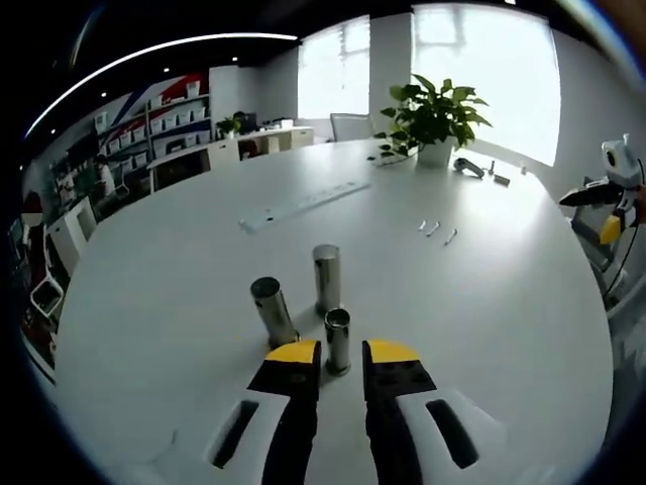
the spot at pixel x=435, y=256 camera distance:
0.255 m
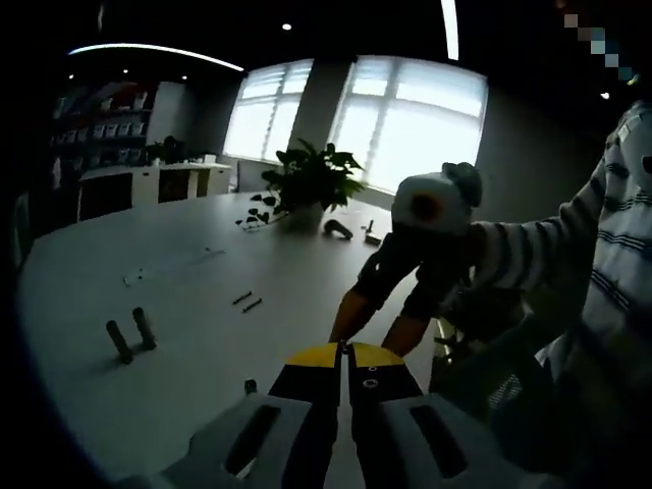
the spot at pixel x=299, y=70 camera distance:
2.485 m
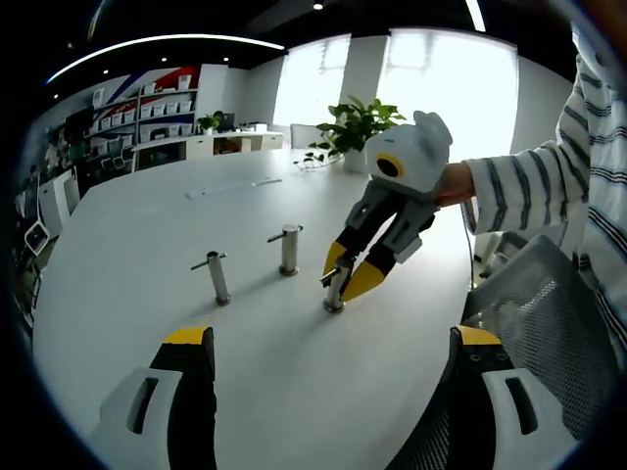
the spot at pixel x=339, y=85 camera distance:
2.573 m
